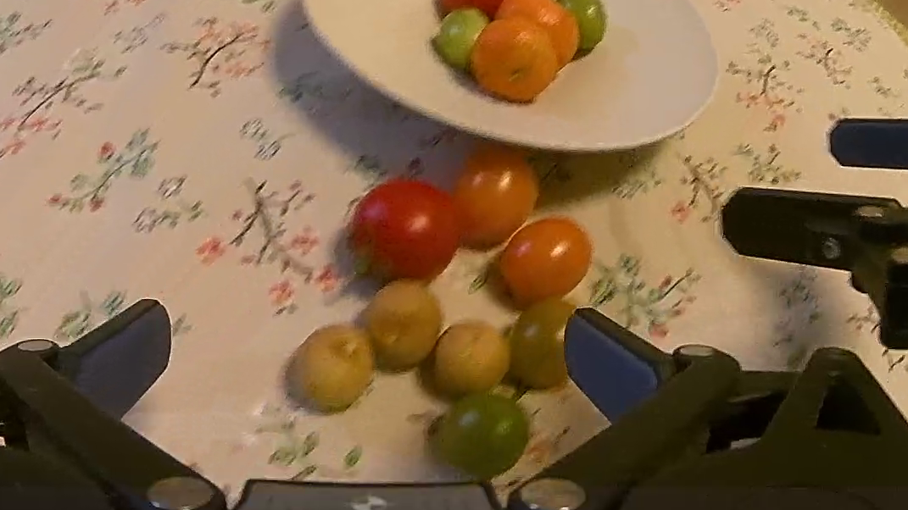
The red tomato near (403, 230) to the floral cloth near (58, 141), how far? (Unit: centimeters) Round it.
16 centimetres.
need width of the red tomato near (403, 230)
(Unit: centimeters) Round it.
4 centimetres.
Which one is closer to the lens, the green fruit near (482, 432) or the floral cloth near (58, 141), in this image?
The green fruit.
